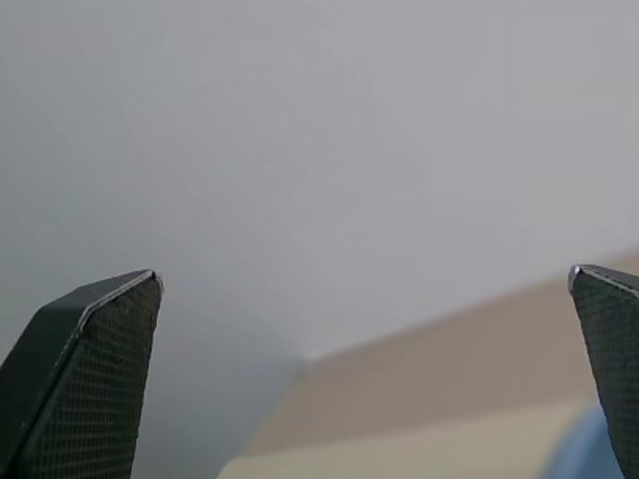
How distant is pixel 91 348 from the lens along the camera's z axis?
72 mm

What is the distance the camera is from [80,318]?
72 mm

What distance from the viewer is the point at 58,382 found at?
64 mm

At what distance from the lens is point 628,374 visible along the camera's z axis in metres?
0.086

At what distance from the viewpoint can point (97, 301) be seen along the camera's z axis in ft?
0.254

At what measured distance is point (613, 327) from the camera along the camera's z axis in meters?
0.091

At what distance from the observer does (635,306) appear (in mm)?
84
